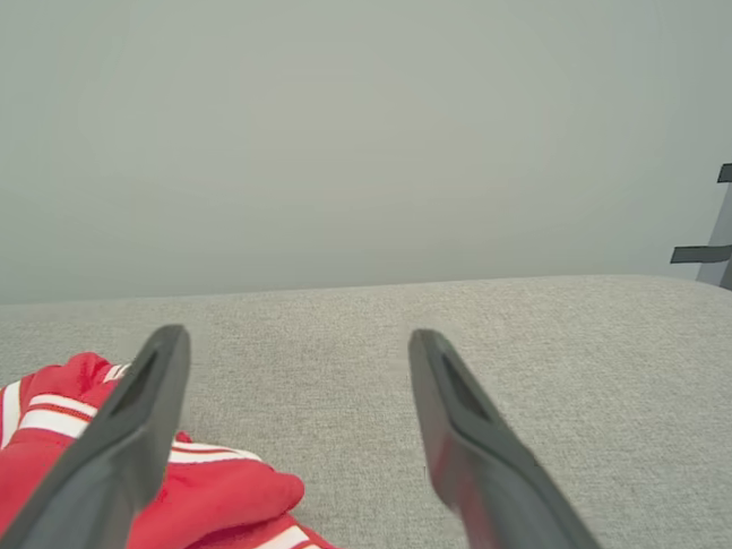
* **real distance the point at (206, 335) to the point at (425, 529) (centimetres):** 19.4
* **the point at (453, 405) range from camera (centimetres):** 8.9
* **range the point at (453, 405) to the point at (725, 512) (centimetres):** 22.7
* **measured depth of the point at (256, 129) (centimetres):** 55.6
